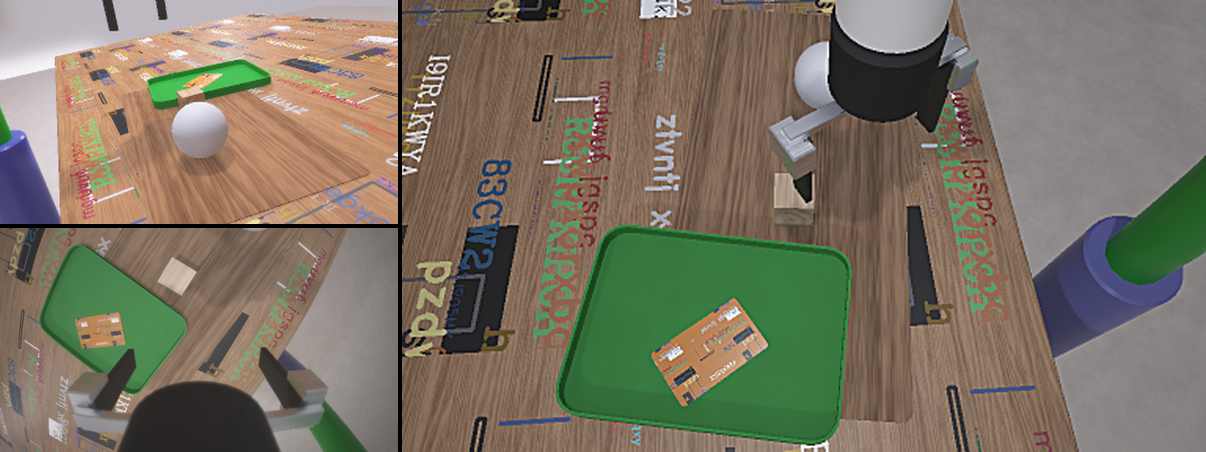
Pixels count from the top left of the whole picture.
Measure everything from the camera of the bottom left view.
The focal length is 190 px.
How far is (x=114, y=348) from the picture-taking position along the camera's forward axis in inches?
11.79

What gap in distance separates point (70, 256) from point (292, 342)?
1.111 metres

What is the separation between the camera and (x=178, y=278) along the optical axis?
0.775 ft

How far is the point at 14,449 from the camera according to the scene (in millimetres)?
424

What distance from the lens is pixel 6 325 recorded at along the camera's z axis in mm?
272

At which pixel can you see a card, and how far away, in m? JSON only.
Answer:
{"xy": [100, 331], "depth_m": 0.287}

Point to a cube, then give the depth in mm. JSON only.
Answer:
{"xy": [176, 276], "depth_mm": 235}

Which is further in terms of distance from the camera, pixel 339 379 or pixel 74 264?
pixel 339 379

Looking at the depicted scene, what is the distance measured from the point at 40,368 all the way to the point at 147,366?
0.250m

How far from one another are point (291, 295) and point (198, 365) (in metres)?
0.194

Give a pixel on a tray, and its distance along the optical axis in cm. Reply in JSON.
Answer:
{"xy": [107, 294], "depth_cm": 26.9}

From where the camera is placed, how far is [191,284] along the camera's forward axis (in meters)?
0.275

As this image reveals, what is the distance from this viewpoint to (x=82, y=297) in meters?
0.267

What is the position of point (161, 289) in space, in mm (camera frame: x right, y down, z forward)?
(-55, -75, 275)

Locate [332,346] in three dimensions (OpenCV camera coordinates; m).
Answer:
(0.887, 0.043, 1.075)

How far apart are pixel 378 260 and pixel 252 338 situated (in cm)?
144.3

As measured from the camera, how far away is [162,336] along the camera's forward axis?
0.972 feet

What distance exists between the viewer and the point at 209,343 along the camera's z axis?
308 mm

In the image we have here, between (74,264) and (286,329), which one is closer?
(74,264)

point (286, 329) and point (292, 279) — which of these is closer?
point (292, 279)
